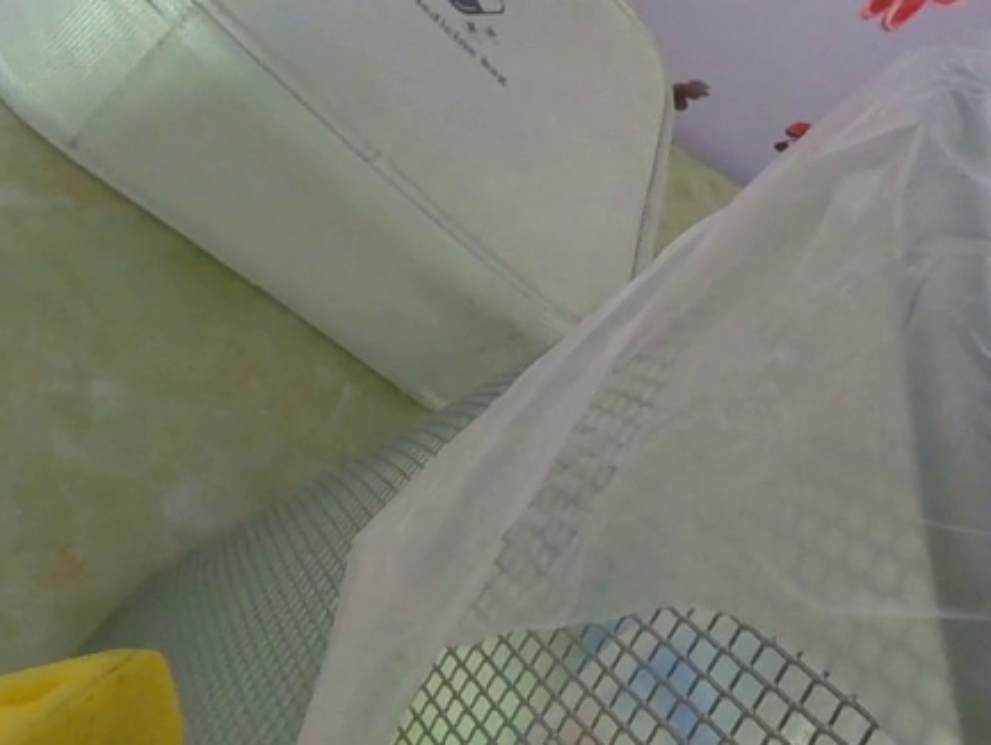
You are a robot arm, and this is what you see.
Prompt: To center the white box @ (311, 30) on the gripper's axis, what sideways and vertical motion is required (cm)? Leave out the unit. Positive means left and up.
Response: 10.5, 2.3

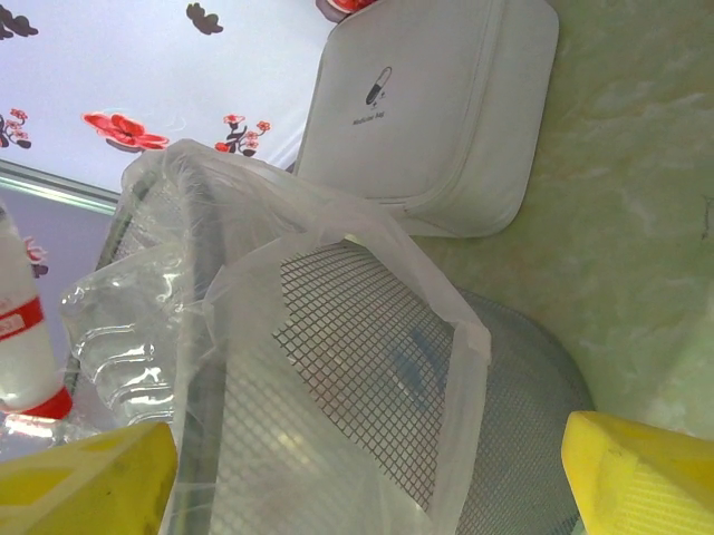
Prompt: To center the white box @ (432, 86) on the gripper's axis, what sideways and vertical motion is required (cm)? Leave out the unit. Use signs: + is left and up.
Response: -5.7, 5.9

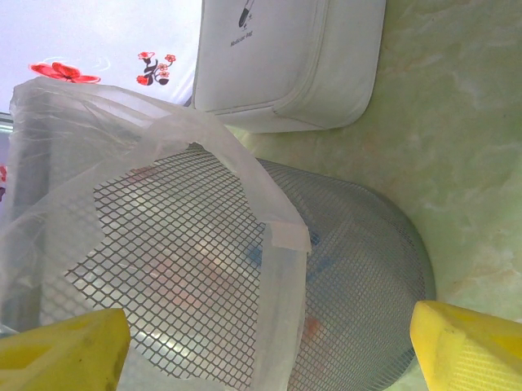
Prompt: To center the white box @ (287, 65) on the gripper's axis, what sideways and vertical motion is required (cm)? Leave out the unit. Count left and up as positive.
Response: -2.1, 5.9

